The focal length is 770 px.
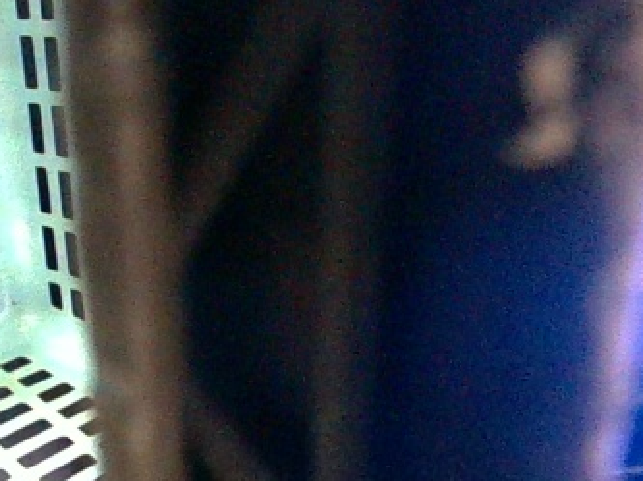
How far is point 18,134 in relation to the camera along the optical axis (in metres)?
0.299

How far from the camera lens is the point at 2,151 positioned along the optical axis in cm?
30.1

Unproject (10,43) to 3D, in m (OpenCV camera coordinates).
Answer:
(-0.118, -0.075, 0.286)

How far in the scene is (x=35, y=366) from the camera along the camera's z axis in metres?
0.304

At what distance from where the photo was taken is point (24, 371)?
0.299 m

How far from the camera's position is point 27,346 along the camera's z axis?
12.69 inches

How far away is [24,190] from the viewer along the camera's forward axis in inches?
12.03

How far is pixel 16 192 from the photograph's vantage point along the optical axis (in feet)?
1.006

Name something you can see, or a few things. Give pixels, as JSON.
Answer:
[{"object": "handle", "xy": [371, 317]}]

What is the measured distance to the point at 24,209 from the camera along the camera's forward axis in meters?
0.308
